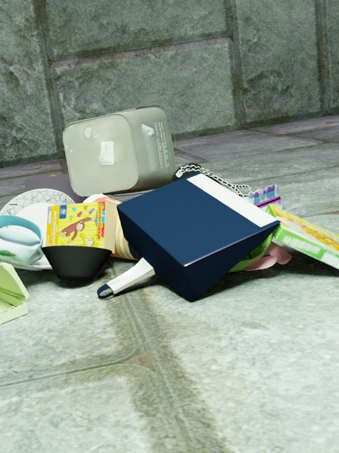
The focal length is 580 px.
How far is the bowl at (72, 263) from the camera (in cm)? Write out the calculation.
Edge pixels: (41, 249), (111, 252)
Actual span ≈ 12.1 cm
Span in pixels = √((111 − 41)² + (252 − 249)²) = 70 px
Distance = focal length × actual span / span in pixels = 580 × 12.1 / 70 = 100.3 cm
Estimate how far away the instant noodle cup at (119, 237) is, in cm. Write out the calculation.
Edge pixels: (97, 193), (133, 260)
Actual span ≈ 14.5 cm
Span in pixels = √((133 − 97)² + (260 − 193)²) = 76 px
Distance = focal length × actual span / span in pixels = 580 × 14.5 / 76 = 110.7 cm
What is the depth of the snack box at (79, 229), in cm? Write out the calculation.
Edge pixels: (46, 225), (116, 225)
Actual span ≈ 12.9 cm
Span in pixels = 116 − 46 = 70 px
Distance = focal length × actual span / span in pixels = 580 × 12.9 / 70 = 106.9 cm
